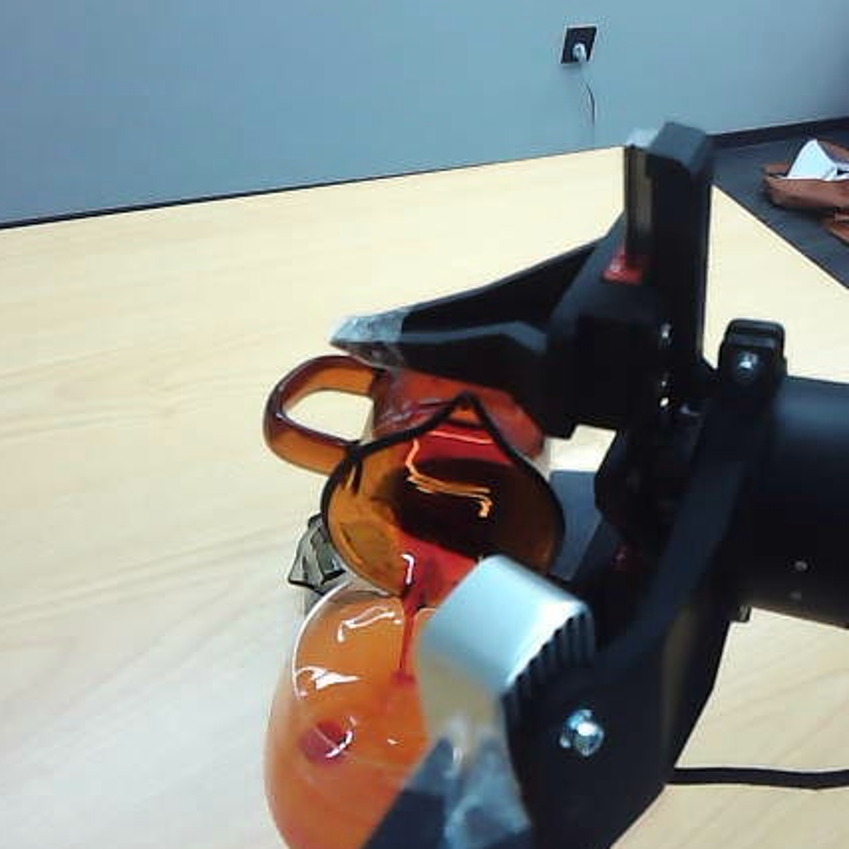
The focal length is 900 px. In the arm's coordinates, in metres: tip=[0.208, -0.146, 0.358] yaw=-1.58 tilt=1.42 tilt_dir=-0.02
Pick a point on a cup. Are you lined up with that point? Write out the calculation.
Cup: at (430, 494)
Going straight down, the gripper lands: below the image
Error right in the image ≈ -0.013 m
Error up in the image ≈ 0.112 m
Image right, in the arm's axes = (cos(yaw), sin(yaw)) = (cos(-1.58), sin(-1.58)) = (-0.009, -1.000)
Image up, in the arm's axes = (-sin(yaw), cos(yaw)) = (1.000, -0.009)
Move = error right * image right + error up * image up = -0.013 * (-0.009, -1.000) + 0.112 * (1.000, -0.009) = (0.112, 0.012) m
New position = tip + move = (0.208, -0.146) + (0.112, 0.012) = (0.320, -0.134) m
Distance to move = sqrt(0.112^2 + 0.012^2) = 0.113 m
Lined up (within 0.02 m)? 0.113 >= 0.02, so no
